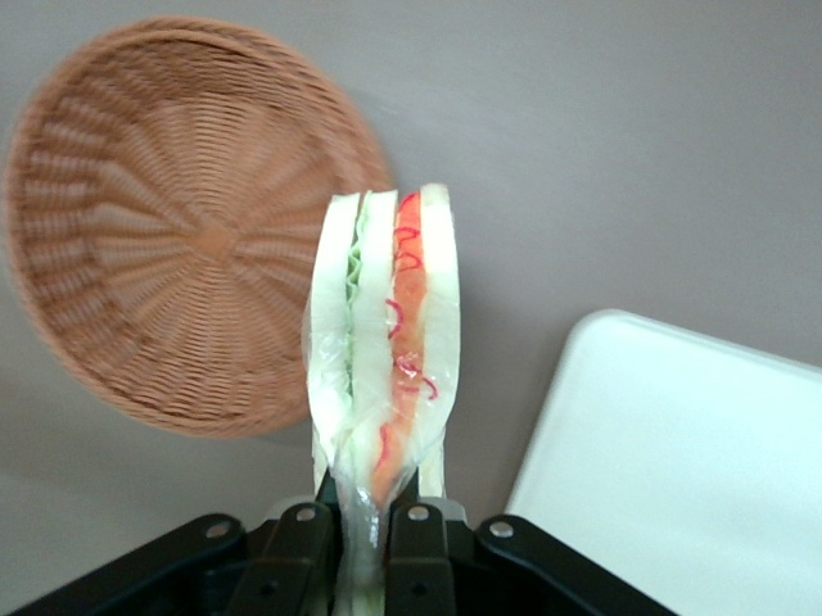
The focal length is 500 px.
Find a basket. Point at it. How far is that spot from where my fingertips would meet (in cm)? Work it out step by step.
Where the fingertips would meet: pixel (377, 474), depth ≈ 16.3 cm
Basket: pixel (184, 153), depth ≈ 38.0 cm
Forward = object depth - fingertip depth = 38.0 - 16.3 = 21.7 cm
Right of the fingertips ≈ -16.4 cm
Down from the fingertips ≈ -17.6 cm
Straight-line distance = sqrt(forward^2 + right^2 + down^2) = sqrt(21.7^2 + (-16.4)^2 + (-17.6)^2) = 32.4 cm
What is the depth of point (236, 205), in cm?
38.3
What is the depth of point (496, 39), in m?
0.356
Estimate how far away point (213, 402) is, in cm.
39.3
